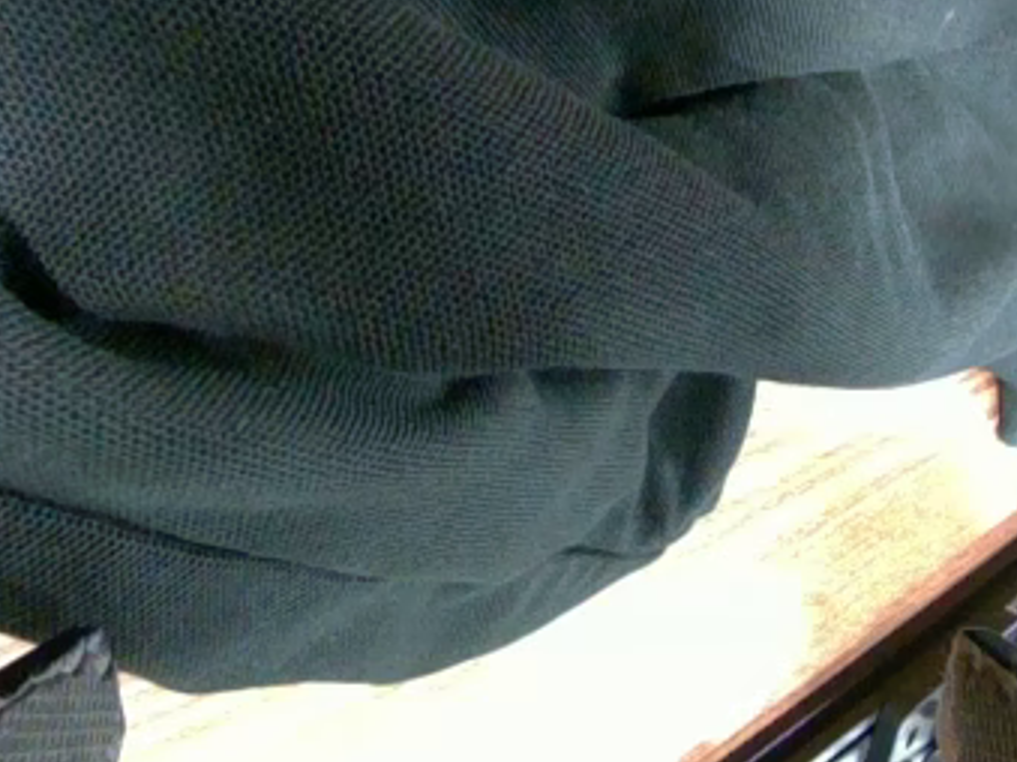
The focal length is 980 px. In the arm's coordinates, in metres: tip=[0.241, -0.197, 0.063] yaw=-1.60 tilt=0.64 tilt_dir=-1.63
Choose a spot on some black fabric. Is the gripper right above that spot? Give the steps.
Black fabric: pixel (247, 175)
Where the gripper would land: (386, 525)
Error right in the image ≈ -0.012 m
Error up in the image ≈ 0.047 m
Image right, in the arm's axes = (cos(yaw), sin(yaw)) = (cos(-1.60), sin(-1.60)) = (-0.029, -1.000)
Image up, in the arm's axes = (-sin(yaw), cos(yaw)) = (1.000, -0.029)
Move = error right × image right + error up × image up = -0.012 × (-0.029, -1.000) + 0.047 × (1.000, -0.029) = (0.047, 0.011) m
New position = tip + move = (0.241, -0.197) + (0.047, 0.011) = (0.288, -0.186) m
Distance to move = √(0.047² + 0.011²) = 0.048 m
Lined up (within 0.02 m)? 0.048 ≥ 0.02, so no
